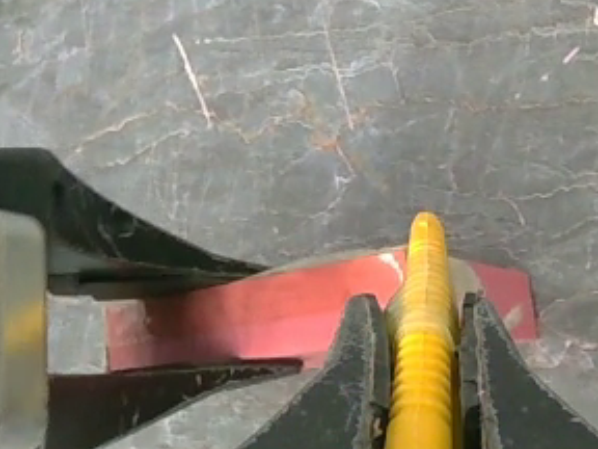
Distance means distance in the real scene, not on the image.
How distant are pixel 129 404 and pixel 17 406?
0.085 metres

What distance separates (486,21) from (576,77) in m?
0.050

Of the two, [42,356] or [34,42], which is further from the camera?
[34,42]

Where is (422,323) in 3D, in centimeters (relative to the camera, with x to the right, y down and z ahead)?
(2.0, 1.6, 12.8)

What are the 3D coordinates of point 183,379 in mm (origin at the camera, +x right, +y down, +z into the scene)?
(-32, 44, 239)

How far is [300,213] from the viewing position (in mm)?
366

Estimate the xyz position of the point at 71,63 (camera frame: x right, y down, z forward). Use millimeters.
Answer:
(-132, -95, 508)

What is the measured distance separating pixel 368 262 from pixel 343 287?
11 mm

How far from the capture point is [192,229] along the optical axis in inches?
16.03

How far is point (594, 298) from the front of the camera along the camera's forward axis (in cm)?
27.0

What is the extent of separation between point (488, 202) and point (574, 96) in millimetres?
51

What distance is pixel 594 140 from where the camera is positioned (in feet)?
0.930

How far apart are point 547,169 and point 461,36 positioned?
0.074 m

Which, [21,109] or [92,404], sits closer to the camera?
[92,404]

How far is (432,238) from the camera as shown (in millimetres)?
170

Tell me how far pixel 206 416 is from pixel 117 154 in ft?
0.525

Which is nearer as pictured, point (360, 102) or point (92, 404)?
point (92, 404)

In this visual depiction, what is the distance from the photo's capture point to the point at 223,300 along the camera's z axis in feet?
0.861

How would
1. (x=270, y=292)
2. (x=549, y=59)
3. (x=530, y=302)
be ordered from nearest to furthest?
(x=270, y=292), (x=530, y=302), (x=549, y=59)

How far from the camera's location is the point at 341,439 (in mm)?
88

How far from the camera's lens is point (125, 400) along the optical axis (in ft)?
0.723

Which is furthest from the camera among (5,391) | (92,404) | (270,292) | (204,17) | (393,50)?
(204,17)

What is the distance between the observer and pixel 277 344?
25.0cm
